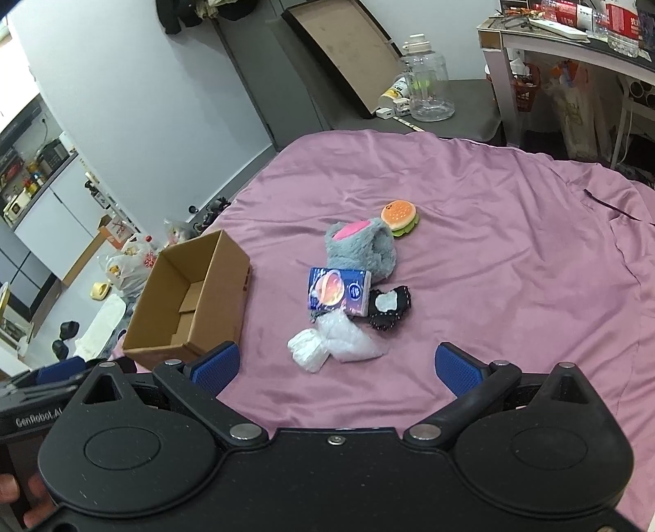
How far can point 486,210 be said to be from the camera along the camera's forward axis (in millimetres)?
405

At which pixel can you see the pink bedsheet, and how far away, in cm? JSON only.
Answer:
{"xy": [471, 205], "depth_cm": 42.3}

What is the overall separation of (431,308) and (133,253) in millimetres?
1569

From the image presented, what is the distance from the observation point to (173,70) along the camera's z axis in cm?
112.8

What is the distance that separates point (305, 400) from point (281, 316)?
13.4 cm

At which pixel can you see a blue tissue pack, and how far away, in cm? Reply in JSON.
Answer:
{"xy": [338, 291], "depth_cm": 35.8}

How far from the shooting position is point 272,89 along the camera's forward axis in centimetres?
140.2

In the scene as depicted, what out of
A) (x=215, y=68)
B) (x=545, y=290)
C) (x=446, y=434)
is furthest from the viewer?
(x=215, y=68)

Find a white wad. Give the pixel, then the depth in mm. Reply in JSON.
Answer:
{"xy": [307, 350], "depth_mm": 338}

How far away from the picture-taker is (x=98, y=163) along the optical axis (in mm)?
1033

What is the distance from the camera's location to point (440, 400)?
276 mm

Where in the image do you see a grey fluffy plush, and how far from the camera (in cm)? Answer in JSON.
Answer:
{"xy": [362, 248], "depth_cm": 36.0}

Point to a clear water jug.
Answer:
(426,88)

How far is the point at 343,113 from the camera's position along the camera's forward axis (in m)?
0.804

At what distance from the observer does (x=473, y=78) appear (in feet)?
2.672

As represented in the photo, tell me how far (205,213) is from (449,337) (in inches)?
56.22

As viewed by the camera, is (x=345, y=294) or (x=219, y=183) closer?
(x=345, y=294)

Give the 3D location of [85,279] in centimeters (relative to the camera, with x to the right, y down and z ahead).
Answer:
(-196.2, 7.3, 179.6)

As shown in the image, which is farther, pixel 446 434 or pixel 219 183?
pixel 219 183

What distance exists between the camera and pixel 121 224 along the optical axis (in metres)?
1.590

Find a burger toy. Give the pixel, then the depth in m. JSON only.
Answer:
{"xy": [399, 215], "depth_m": 0.433}

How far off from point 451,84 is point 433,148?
49.9cm

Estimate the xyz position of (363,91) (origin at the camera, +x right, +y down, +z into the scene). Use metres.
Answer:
(0.077, -0.518, 0.773)
